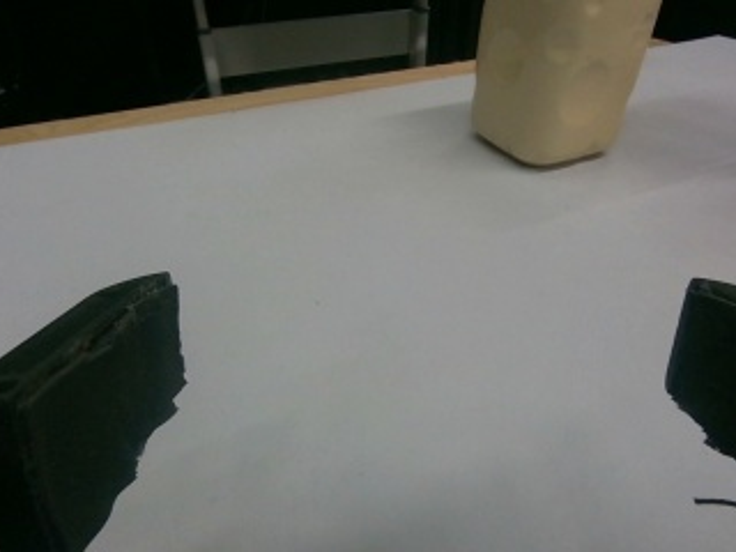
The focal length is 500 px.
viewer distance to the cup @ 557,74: 11 in
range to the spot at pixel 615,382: 8 in
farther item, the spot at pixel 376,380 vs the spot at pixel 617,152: The spot at pixel 617,152
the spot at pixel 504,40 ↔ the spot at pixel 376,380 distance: 9 in
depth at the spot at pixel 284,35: 65 in
